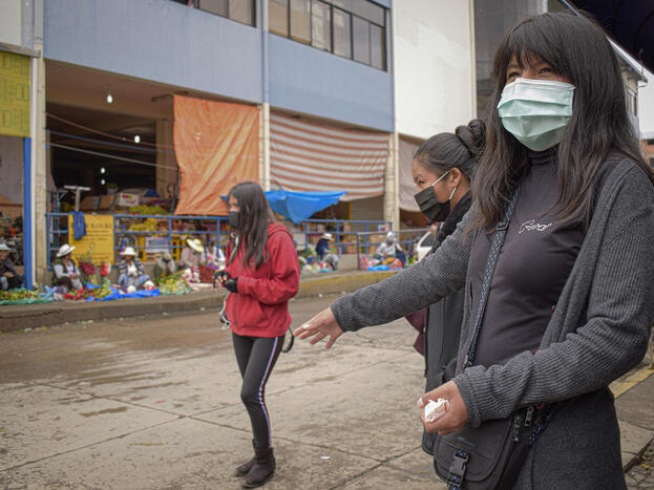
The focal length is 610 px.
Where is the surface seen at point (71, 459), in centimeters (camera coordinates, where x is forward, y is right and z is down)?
(411, -170, 143)

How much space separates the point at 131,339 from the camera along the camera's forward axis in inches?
358

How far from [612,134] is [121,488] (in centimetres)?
335

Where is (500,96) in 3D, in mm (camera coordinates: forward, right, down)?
(1699, 486, -418)

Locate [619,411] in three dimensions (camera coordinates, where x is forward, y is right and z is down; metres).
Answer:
(4.77, 2.32, 1.32)

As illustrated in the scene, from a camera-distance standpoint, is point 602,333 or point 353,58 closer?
point 602,333

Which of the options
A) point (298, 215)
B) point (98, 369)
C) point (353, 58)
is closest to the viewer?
point (98, 369)

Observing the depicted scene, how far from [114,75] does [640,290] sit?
15.5 meters

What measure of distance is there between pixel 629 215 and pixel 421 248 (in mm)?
16363

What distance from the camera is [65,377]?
6.55m

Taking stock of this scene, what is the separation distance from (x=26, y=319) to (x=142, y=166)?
14.4m

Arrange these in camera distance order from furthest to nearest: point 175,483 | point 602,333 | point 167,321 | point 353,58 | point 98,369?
point 353,58, point 167,321, point 98,369, point 175,483, point 602,333

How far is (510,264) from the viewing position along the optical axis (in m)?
1.48

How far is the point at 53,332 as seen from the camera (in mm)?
10060

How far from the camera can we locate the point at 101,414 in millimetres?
5111

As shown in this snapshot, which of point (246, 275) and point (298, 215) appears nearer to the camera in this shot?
point (246, 275)

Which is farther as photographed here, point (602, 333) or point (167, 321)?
point (167, 321)

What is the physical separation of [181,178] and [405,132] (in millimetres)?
10763

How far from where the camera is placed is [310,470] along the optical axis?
151 inches

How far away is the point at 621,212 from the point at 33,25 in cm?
1462

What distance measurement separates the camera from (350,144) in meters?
22.3

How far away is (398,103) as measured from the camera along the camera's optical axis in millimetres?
23984

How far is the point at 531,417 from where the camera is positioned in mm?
1398
